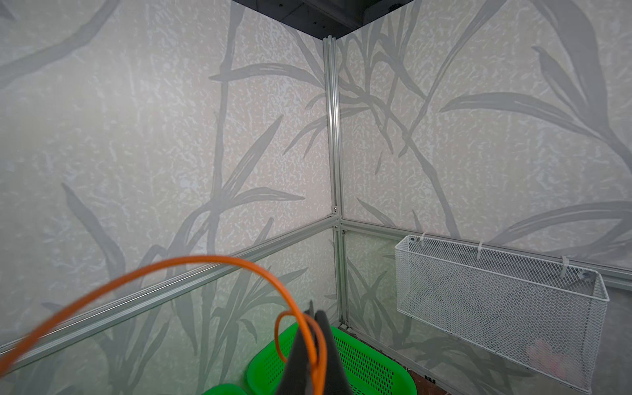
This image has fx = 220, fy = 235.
Question: How far is point (88, 167) from where the picture was taken?
Answer: 361mm.

Question: How far is point (168, 29) from where the picture was taken?
Answer: 419mm.

Question: How far is point (149, 72) from where the picture was taken?
Answer: 407mm.

Question: How far is point (133, 185) from where the picture was taken?
Answer: 405mm.

Question: How far is point (401, 276) from where the picture was taken?
Answer: 581mm.

Question: How far is point (461, 130) from where the picture was taken?
Answer: 533mm.

Question: I need to know: is point (515, 231) over 1000mm from the camera?
Answer: No.

Question: Please give distance of point (133, 185) from point (88, 167).
Answer: 63mm.

